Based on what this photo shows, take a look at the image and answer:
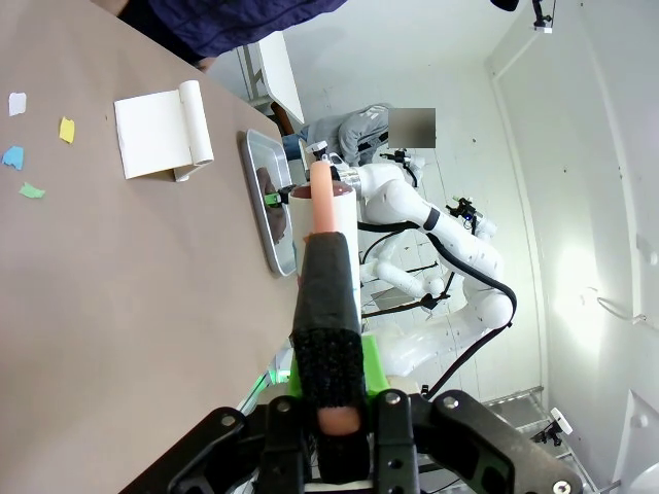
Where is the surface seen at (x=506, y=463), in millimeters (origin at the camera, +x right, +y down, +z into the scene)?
(42, 48, 76)

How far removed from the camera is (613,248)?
2.131 metres

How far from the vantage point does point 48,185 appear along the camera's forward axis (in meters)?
0.262

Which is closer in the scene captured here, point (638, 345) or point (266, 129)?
point (266, 129)

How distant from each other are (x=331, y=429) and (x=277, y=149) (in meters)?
1.057

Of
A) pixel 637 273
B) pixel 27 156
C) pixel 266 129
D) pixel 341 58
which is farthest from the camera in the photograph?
pixel 341 58

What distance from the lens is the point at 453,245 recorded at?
32.57 inches

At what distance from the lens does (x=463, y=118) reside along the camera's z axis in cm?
364.7

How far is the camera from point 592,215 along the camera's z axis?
2.335 m

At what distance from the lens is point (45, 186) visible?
0.258 metres

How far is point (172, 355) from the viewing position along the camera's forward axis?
1.359 ft

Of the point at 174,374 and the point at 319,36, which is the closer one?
the point at 174,374

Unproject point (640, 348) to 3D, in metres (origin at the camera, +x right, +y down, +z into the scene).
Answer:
(2.087, 0.563, 1.898)

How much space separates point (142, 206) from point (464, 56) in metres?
3.912

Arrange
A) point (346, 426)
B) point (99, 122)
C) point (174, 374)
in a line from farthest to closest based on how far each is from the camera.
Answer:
1. point (174, 374)
2. point (99, 122)
3. point (346, 426)

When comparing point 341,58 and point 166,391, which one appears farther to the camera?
point 341,58

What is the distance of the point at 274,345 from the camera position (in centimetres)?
76.2

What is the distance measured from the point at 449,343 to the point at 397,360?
0.155m

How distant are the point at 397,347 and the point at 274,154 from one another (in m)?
0.668

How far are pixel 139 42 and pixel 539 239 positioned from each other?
3.852 m

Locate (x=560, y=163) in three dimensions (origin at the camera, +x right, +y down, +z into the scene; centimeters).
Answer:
(186.9, -86.1, 263.7)

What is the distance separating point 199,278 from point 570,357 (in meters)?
3.680

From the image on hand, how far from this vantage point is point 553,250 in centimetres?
317.5
